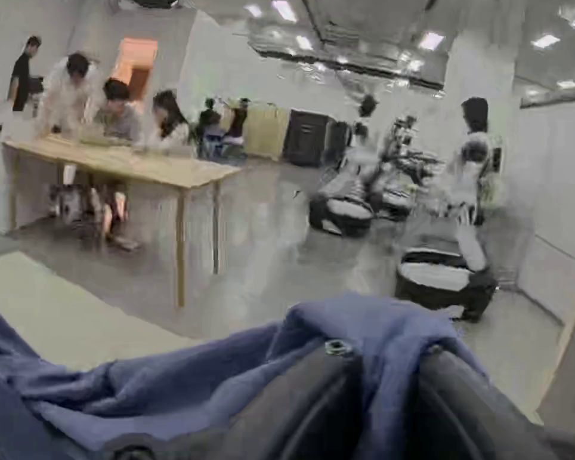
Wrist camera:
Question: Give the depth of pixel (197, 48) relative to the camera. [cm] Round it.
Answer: 642 centimeters

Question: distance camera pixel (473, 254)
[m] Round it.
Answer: 2.09 meters

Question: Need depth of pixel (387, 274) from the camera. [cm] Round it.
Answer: 286 centimeters

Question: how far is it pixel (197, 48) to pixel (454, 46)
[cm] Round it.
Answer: 516 centimeters

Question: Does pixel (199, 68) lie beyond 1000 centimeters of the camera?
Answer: no

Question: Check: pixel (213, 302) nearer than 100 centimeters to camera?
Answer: no

